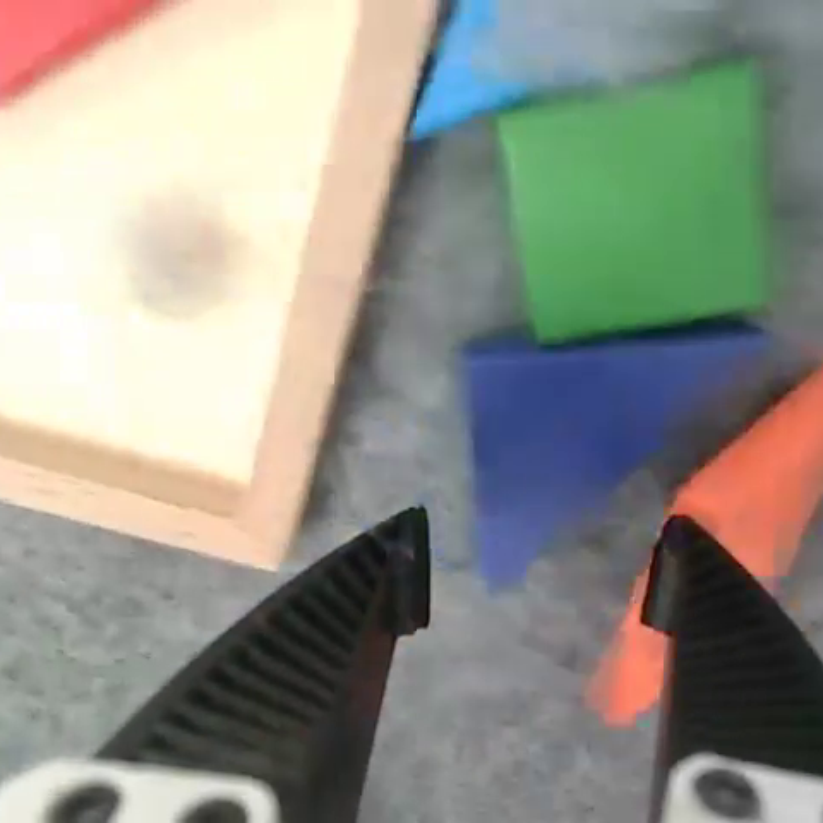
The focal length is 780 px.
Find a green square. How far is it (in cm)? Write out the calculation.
Position in the image: (636, 184)
Opposite edges: (515, 223), (764, 183)
Size in pixels = √((764 − 515)² + (223 − 183)²) = 252 px
Physical size ≈ 3.6 cm
Depth = focal length × physical size / size in pixels = 780 × 3.6 / 252 = 11.1 cm
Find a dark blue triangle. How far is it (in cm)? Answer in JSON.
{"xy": [568, 419], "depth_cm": 12.9}
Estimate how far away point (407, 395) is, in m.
0.135
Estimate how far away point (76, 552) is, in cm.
15.1
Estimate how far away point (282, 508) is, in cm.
13.6
